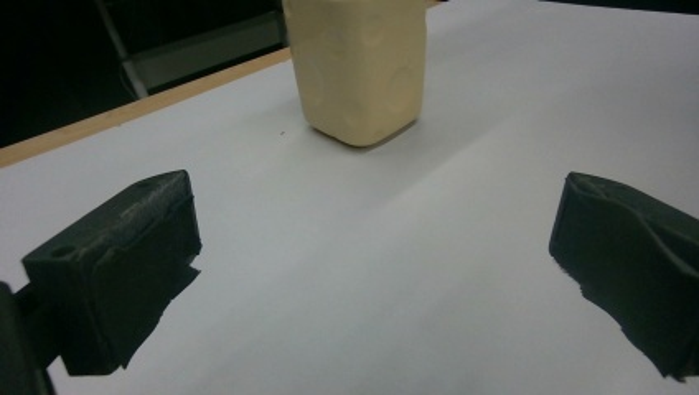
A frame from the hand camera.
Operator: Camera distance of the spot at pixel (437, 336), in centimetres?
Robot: Close to 16.2 centimetres.
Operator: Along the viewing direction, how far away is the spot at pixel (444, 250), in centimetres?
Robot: Its depth is about 20.0 centimetres.
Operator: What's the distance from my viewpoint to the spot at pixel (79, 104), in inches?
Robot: 53.3 inches or so.
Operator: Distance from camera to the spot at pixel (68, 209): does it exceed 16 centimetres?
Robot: Yep
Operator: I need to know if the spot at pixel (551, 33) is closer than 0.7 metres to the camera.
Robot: Yep
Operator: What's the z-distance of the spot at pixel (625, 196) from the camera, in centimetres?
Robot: Estimated at 6.6 centimetres.
